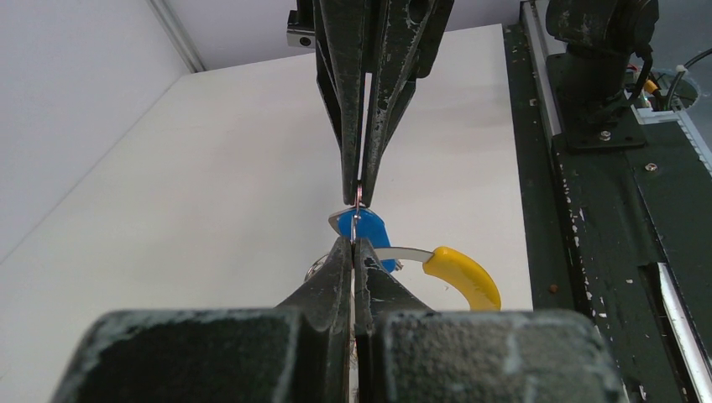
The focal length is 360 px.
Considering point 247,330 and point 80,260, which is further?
point 80,260

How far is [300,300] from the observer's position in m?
0.08

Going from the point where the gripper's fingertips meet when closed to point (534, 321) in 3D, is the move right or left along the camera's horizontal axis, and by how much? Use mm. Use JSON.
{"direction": "right", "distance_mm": 18}

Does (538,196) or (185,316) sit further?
(538,196)

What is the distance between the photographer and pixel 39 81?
22.32 inches

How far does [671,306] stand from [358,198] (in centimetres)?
26.2

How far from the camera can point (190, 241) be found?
448 millimetres

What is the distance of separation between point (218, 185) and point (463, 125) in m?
0.34

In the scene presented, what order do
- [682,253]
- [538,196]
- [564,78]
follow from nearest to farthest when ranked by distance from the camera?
[682,253] < [538,196] < [564,78]

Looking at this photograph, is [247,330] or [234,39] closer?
[247,330]

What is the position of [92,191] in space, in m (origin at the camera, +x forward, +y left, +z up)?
(0.590, 0.438, 0.022)

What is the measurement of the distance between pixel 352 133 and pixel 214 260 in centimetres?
32.8

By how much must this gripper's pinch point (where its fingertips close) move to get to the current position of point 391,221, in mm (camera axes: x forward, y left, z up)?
(239, -37, -1)

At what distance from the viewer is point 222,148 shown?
57.6 cm

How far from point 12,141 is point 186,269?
0.38 m

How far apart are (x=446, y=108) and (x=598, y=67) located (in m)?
0.18

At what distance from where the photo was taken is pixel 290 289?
14.25 inches

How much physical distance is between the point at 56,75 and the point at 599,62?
782 millimetres

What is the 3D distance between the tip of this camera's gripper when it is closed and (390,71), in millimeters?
70

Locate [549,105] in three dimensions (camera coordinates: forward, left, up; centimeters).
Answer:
(43.5, -23.0, 12.0)

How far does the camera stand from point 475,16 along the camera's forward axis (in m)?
0.67

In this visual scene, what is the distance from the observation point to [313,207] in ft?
1.42

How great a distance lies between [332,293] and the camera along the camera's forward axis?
8.8cm

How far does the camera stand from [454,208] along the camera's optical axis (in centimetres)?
37.8

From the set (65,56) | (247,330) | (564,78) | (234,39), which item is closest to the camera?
(247,330)

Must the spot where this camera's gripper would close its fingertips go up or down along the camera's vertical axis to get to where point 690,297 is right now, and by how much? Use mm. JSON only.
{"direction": "down", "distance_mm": 51}

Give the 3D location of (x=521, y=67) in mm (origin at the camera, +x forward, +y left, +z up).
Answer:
(525, -237, 200)
